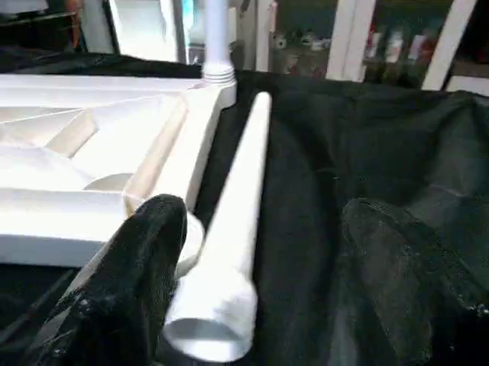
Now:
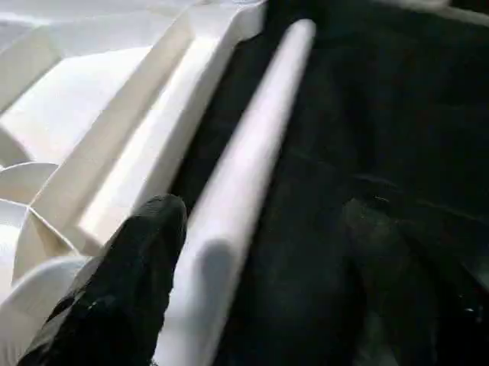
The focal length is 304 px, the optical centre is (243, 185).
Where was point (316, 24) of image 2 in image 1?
[271, 94]
